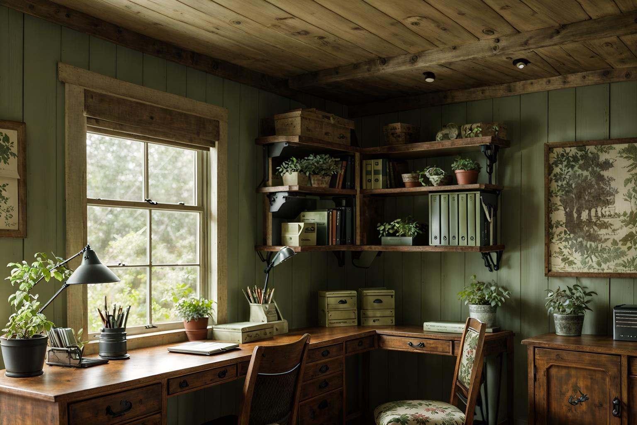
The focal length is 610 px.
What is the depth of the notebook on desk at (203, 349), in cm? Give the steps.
Endpoints: (169, 347), (234, 349)
Real size ≈ 35.0 cm
Size in the image = √((234 − 169)² + (349 − 347)²) = 65 px
Distance = focal length × real size / size in the image = 610 × 35.0 / 65 = 328.5 cm
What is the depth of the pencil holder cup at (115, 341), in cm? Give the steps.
Endpoints: (114, 328), (114, 359)
Real size ≈ 15.8 cm
Size in the image = 359 − 328 = 31 px
Distance = focal length × real size / size in the image = 610 × 15.8 / 31 = 310.9 cm
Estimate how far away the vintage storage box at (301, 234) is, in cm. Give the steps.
Endpoints: (281, 234), (316, 234)
Real size ≈ 24.0 cm
Size in the image = 316 − 281 = 35 px
Distance = focal length × real size / size in the image = 610 × 24.0 / 35 = 418.3 cm
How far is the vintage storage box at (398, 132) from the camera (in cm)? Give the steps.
Endpoints: (384, 135), (418, 131)
Real size ≈ 25.5 cm
Size in the image = √((418 − 384)² + (135 − 131)²) = 34 px
Distance = focal length × real size / size in the image = 610 × 25.5 / 34 = 457.5 cm
